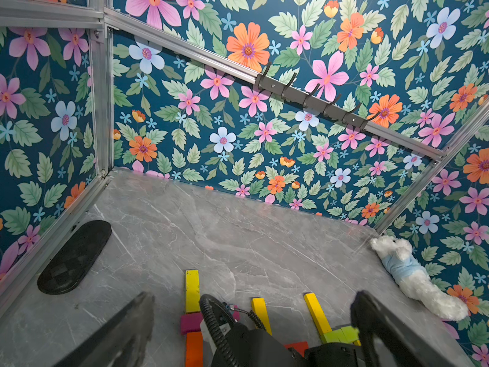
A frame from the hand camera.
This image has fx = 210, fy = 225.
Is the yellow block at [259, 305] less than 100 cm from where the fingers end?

yes

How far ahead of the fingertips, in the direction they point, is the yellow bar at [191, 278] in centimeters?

26.5

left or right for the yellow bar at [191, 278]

left

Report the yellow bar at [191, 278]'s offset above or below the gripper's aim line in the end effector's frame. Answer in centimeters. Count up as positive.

-30.2

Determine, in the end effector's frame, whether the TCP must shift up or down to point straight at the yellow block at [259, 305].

down

